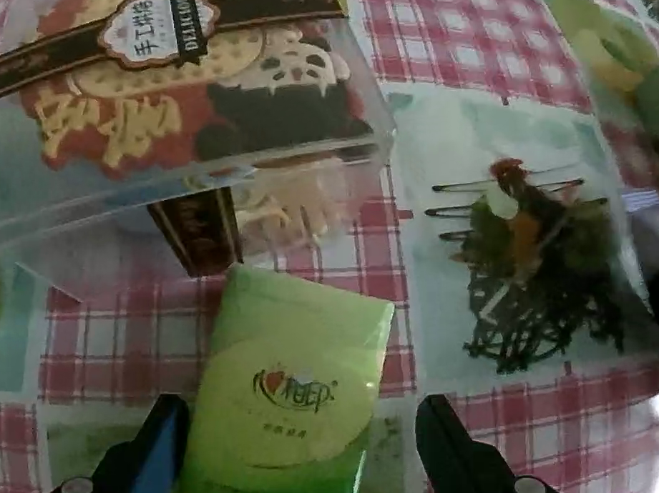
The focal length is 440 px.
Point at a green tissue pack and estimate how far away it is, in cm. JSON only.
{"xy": [287, 394], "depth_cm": 10.6}
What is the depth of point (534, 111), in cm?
16.7
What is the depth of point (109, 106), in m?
0.083
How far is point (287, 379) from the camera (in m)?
0.107
